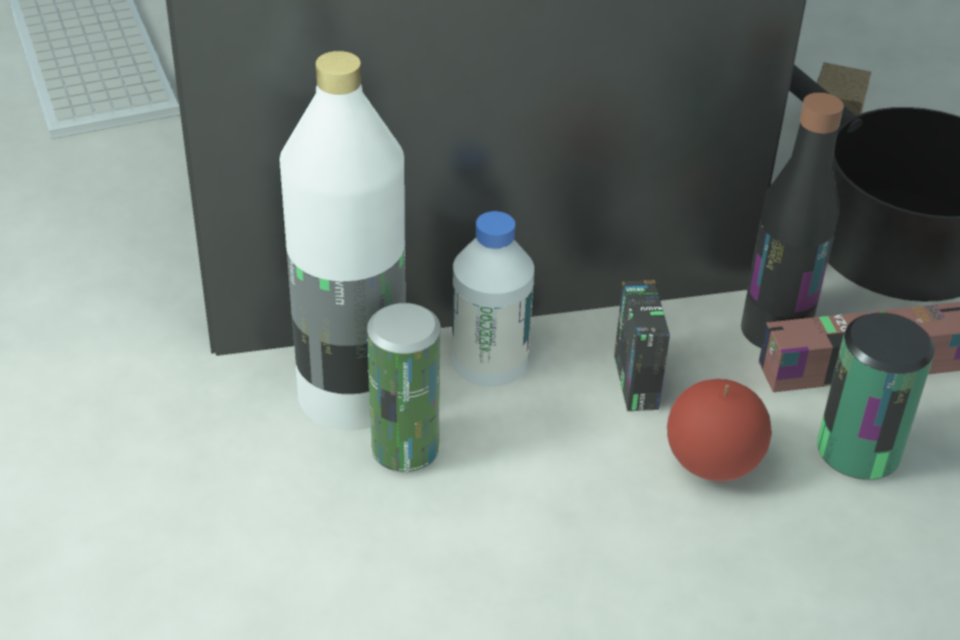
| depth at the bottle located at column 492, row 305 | 116 centimeters |
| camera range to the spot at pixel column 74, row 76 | 152 centimeters |
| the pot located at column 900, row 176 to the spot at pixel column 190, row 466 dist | 73 centimeters |
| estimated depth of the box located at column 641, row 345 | 115 centimeters |
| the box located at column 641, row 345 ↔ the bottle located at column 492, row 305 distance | 12 centimeters |
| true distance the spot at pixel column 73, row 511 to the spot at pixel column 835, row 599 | 56 centimeters |
